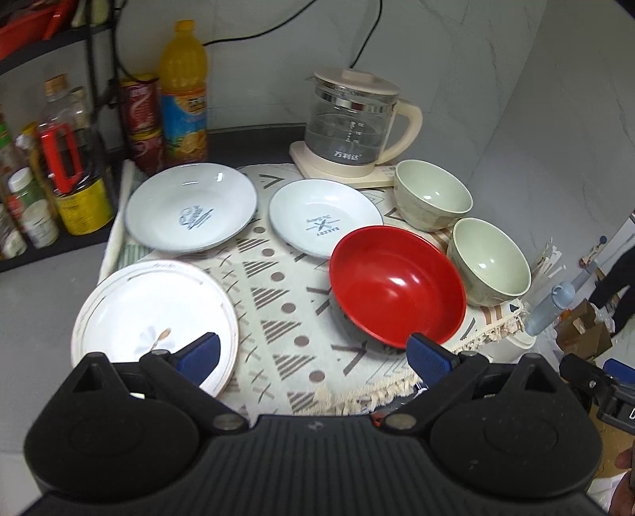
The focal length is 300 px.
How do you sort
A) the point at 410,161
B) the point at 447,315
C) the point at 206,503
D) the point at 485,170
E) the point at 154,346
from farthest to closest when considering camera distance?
the point at 485,170, the point at 410,161, the point at 447,315, the point at 154,346, the point at 206,503

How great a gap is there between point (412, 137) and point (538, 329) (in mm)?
653

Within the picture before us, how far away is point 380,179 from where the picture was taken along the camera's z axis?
0.521 m

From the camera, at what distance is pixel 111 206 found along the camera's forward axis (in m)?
0.324

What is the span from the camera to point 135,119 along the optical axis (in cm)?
36.9

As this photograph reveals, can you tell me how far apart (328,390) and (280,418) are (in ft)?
0.823

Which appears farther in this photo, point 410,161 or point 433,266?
point 410,161

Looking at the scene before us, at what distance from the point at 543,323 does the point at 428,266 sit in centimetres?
60.5

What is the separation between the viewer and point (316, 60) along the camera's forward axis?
47.7cm

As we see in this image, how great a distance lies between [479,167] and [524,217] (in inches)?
10.39

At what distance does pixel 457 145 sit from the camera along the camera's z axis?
2.752ft

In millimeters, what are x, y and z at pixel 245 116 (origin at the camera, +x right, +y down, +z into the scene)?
(-136, -292, 521)

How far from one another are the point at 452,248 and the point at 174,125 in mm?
456

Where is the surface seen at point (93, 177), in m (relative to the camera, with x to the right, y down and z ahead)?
(-0.287, -0.113, 0.293)

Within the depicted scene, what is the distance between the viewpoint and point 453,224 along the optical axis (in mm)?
457

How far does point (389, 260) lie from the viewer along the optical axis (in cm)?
36.9

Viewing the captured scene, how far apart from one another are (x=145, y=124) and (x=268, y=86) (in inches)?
9.52

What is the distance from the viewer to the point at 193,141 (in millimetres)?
428

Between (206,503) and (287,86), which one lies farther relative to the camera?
(287,86)

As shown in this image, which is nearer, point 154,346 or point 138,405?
point 138,405

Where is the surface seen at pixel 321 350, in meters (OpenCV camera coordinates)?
(0.008, 0.095, 0.319)

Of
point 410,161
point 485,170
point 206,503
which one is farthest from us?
point 485,170

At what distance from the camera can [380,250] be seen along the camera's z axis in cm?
36.5
